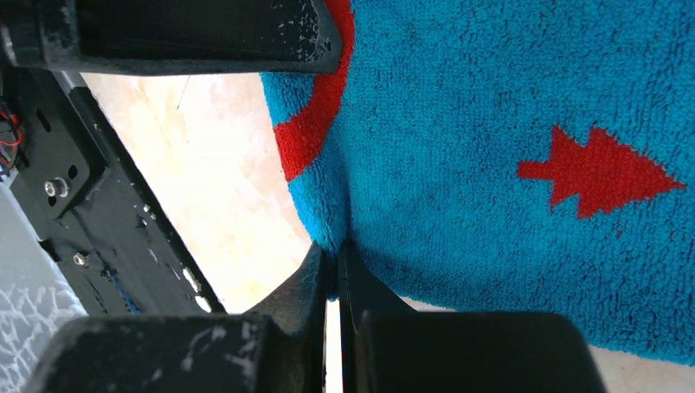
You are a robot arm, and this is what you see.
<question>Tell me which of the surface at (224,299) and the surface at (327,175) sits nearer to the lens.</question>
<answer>Should be the surface at (327,175).</answer>
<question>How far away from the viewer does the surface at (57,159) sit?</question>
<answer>Roughly 21.2 centimetres from the viewpoint.</answer>
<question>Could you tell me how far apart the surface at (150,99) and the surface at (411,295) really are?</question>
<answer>Estimated: 16.1 centimetres.</answer>
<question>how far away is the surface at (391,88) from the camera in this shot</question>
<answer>Roughly 11.5 centimetres.</answer>
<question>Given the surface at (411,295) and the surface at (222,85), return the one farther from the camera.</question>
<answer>The surface at (222,85).</answer>
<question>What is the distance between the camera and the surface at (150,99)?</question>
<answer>18.1 centimetres or so.</answer>
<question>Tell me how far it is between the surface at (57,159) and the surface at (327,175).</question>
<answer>I'd say 19.0 centimetres.</answer>
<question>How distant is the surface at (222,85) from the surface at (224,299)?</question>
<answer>I'd say 11.4 centimetres.</answer>
